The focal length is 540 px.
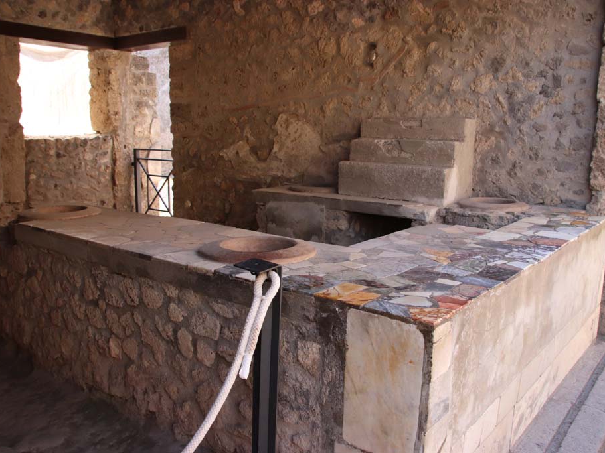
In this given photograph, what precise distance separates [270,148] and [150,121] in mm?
2828

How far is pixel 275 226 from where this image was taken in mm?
4355

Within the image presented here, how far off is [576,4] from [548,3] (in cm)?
17

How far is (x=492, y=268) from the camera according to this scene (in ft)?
7.35

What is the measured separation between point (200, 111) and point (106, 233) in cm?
310

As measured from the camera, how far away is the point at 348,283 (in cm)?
204

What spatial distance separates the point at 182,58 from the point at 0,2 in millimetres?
1737

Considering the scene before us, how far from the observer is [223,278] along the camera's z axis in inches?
84.2

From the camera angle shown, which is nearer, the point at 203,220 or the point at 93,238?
the point at 93,238

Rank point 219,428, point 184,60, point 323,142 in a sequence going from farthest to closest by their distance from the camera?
point 184,60
point 323,142
point 219,428

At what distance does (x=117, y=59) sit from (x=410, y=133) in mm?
4315

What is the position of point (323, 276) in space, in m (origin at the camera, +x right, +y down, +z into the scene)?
(0.08, 0.20, 2.12)

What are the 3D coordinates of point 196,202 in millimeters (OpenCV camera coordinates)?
(-1151, -261, 5949)

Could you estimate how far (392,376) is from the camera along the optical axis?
1674 mm

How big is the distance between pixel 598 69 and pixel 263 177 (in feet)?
9.75

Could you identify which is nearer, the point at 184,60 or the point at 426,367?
the point at 426,367

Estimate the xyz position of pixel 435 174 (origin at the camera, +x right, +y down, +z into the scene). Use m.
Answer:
(0.92, -0.36, 3.73)

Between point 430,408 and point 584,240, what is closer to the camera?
point 430,408

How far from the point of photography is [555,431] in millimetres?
2510

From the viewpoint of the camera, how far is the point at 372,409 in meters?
1.73

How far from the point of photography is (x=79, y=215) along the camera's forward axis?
3434 mm

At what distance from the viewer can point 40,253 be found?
3.08m

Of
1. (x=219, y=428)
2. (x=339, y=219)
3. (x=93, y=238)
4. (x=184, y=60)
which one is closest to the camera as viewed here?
(x=219, y=428)
